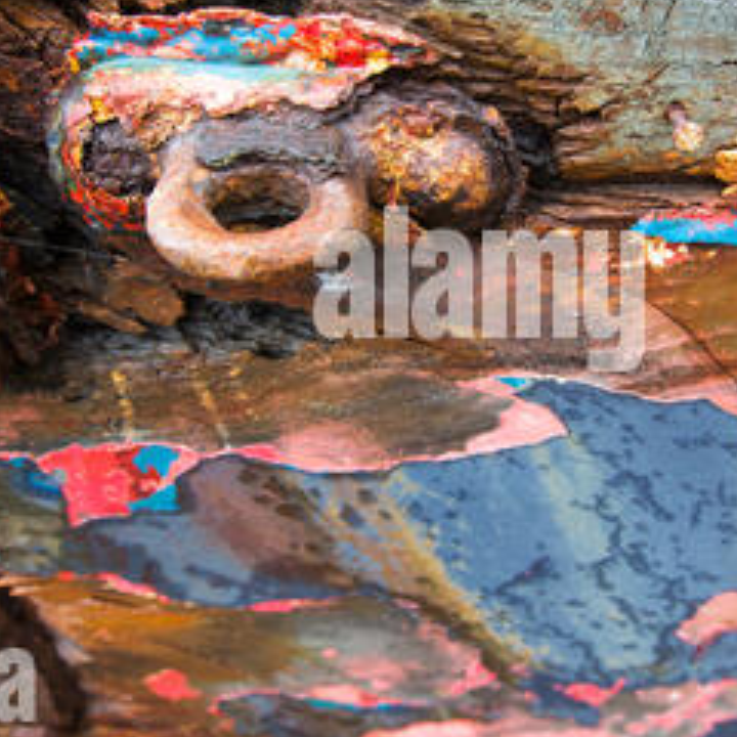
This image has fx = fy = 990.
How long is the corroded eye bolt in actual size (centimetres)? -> 16.4 centimeters.
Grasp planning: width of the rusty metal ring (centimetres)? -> 7.3 centimeters.
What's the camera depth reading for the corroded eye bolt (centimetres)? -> 34.4 centimeters.
